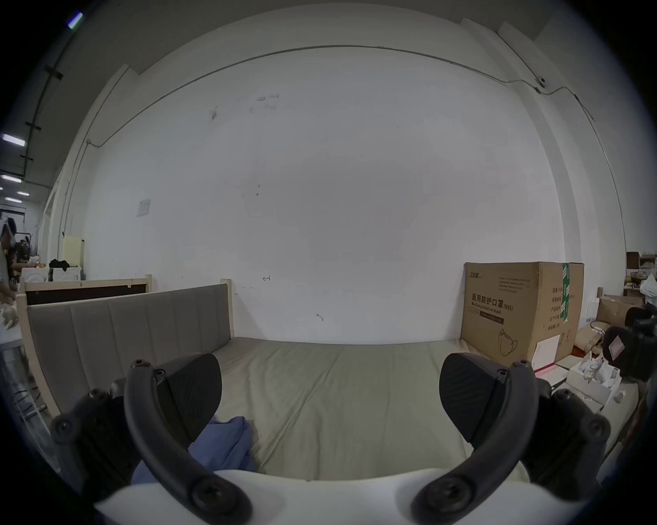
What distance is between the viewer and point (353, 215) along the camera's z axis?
3.762 feet

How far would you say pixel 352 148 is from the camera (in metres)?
1.15

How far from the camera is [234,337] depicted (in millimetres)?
1163

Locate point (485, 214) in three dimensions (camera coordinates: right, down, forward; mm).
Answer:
(1096, -337, 1072)

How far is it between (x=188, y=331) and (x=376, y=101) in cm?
189.2

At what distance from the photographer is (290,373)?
2.474 ft

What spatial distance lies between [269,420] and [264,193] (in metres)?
1.21

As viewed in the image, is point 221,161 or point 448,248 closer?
point 448,248

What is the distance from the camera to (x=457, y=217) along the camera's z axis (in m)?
1.09

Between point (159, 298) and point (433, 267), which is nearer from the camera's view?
point (159, 298)

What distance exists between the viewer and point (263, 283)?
1.18 metres

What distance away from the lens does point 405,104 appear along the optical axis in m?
1.12

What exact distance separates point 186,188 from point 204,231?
17.45 inches

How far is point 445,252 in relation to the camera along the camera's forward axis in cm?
110.1

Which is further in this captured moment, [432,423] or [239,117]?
[239,117]

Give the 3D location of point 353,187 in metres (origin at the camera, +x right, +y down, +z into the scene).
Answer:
(0.152, -0.460, 1.149)

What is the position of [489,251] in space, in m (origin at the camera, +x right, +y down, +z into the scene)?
(1.106, -0.076, 1.067)

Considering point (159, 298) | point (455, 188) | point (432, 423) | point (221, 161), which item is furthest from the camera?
point (221, 161)

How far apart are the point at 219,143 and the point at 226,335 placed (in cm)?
142.6

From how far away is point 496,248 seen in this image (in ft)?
3.48

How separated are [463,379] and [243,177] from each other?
1459mm

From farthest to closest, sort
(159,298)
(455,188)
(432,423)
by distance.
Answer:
(455,188)
(159,298)
(432,423)

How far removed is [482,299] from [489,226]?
1.846 ft
